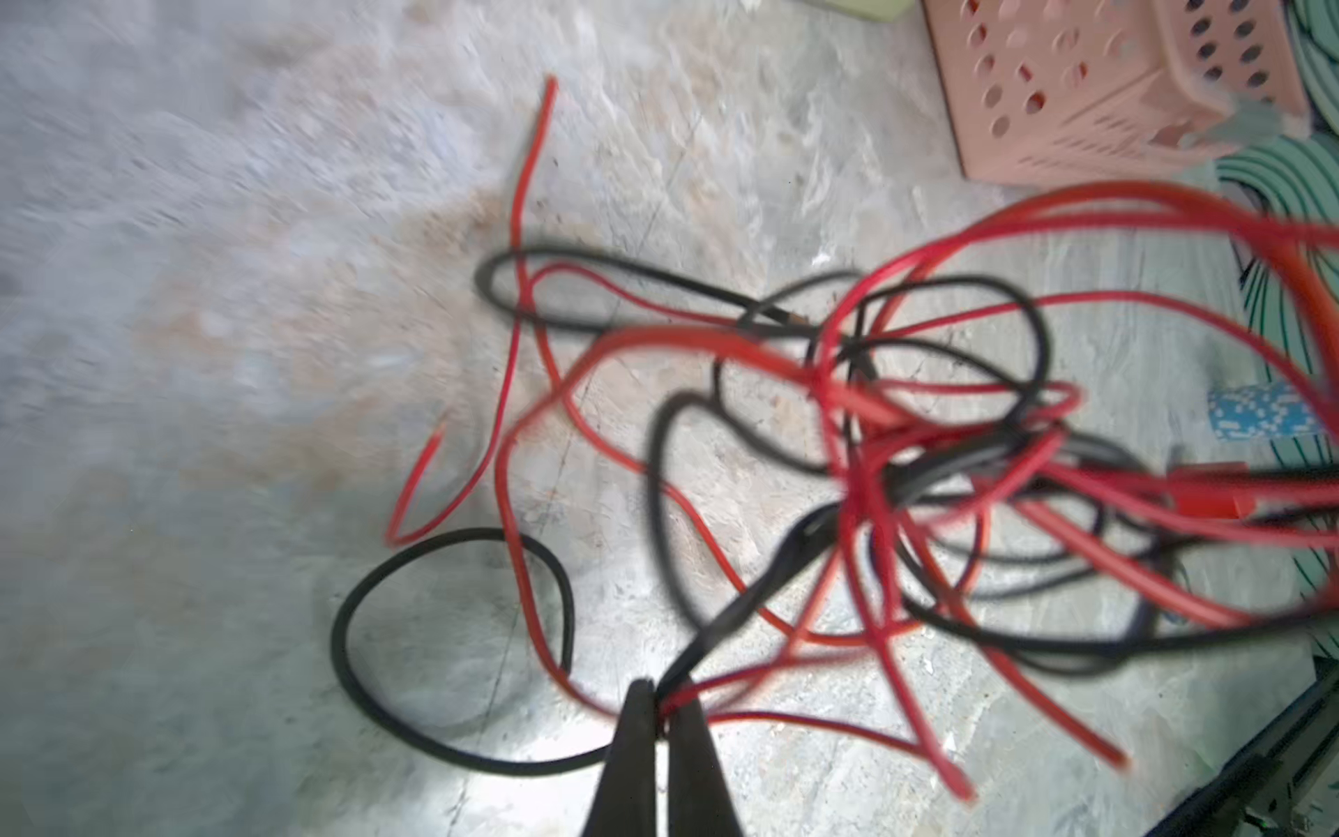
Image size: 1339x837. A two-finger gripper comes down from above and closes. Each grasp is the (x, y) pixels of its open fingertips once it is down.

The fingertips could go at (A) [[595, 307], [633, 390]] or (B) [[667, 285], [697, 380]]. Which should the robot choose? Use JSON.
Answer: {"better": "A", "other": "blocked"}

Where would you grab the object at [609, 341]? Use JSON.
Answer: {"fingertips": [[612, 292], [663, 389]]}

